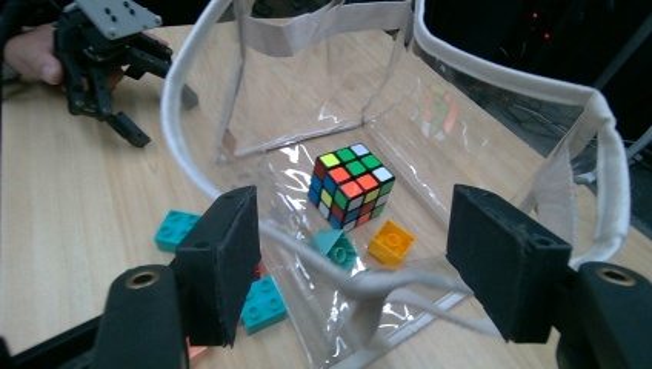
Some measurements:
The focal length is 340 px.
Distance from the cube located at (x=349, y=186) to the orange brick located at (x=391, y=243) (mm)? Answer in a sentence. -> A straight line from the orange brick located at (x=391, y=243) to the cube located at (x=349, y=186) would be 67 millimeters long.
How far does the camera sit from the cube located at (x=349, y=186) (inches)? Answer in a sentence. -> The cube located at (x=349, y=186) has a depth from the camera of 11.5 inches.
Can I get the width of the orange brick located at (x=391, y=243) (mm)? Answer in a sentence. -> A grasp on the orange brick located at (x=391, y=243) requires a jaw opening of about 32 millimeters.
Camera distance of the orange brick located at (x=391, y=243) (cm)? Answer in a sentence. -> The camera sees the orange brick located at (x=391, y=243) at a depth of 30.6 centimeters.
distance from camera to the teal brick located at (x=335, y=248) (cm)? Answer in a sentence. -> In this image, the depth of the teal brick located at (x=335, y=248) is roughly 28.9 centimeters.
